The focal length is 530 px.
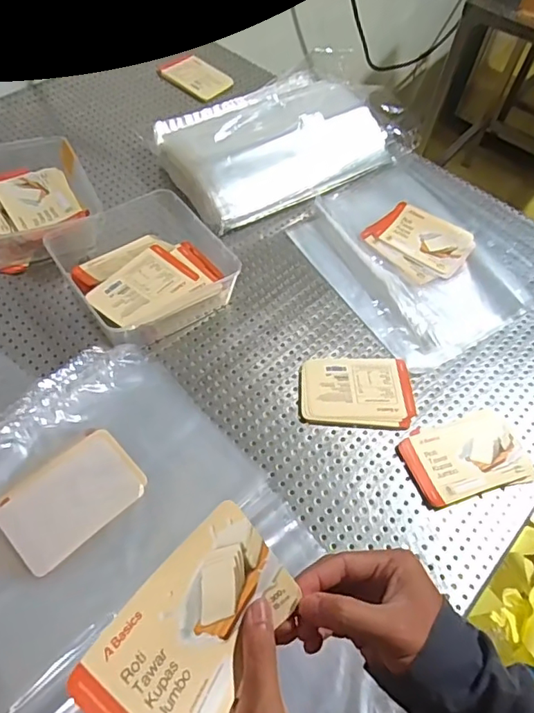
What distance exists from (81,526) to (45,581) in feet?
0.191

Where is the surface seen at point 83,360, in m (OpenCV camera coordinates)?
(-0.214, 0.005, 0.623)

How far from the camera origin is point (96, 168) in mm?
864

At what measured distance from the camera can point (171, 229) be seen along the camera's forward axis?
794 millimetres

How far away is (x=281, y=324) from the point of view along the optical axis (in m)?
0.731

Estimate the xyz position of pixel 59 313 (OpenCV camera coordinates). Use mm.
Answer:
(-272, -56, 700)

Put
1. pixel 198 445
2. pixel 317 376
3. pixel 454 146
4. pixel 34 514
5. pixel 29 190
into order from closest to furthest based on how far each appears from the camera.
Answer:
pixel 34 514
pixel 198 445
pixel 317 376
pixel 29 190
pixel 454 146

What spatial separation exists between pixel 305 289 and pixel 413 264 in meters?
0.166

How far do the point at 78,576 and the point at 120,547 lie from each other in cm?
4.6

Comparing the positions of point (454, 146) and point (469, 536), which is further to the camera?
point (454, 146)

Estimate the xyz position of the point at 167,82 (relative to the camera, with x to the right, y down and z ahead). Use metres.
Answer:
(-0.187, -0.514, 1.003)

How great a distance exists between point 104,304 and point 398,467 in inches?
15.95

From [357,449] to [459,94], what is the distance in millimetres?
1921

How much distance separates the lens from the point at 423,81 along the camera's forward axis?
1.952 meters

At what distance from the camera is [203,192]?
2.596ft

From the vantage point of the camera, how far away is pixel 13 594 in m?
0.508

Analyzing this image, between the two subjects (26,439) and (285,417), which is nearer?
(26,439)

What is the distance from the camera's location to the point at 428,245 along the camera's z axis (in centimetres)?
80.0

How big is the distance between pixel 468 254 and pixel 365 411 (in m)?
0.314

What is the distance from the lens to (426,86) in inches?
76.48

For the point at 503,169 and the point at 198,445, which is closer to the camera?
the point at 198,445

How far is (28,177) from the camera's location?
0.775 metres

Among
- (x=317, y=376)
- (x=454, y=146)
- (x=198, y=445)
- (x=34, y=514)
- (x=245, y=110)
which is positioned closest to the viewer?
(x=34, y=514)
